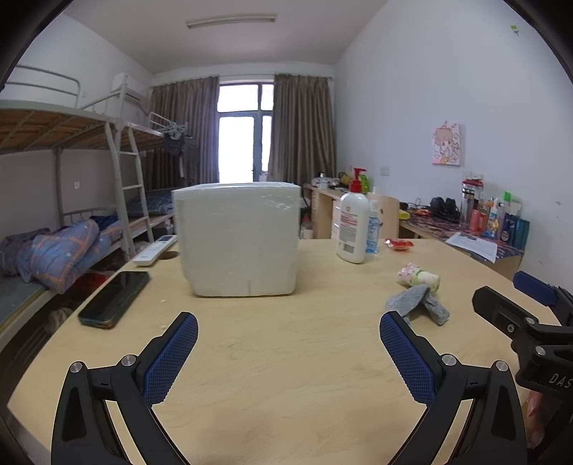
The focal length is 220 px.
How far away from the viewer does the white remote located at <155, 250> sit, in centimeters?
44.7 centimeters from the camera.

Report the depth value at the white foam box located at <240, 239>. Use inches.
It's about 11.5 inches away.

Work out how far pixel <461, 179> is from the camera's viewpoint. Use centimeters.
The camera is 104.2 centimeters from pixel <461, 179>.

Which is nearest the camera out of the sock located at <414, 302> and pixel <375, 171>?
Pretty sure it's the sock located at <414, 302>.

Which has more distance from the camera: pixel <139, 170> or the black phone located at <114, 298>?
Probably pixel <139, 170>.

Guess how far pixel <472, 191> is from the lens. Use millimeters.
The camera is 832 millimeters from pixel <472, 191>.

